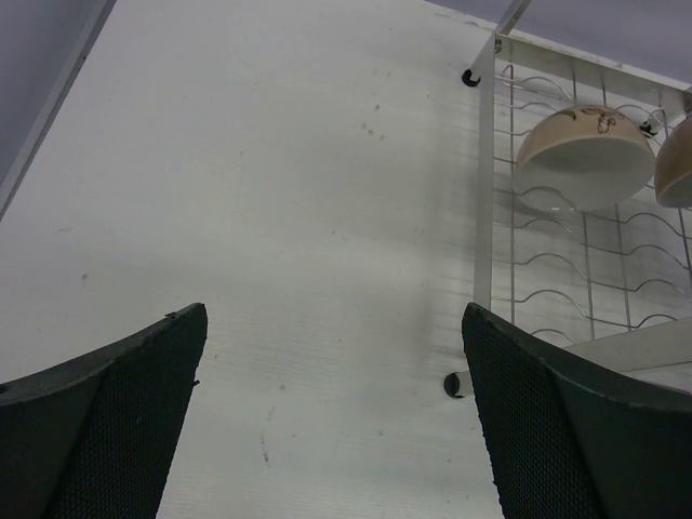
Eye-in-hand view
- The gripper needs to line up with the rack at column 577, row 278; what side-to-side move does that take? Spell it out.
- Right: twenty-three centimetres.
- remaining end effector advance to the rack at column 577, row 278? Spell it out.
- Eighteen centimetres.
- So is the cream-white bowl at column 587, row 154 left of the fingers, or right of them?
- Right.
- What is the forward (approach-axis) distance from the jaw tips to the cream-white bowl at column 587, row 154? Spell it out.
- Twenty-three centimetres.
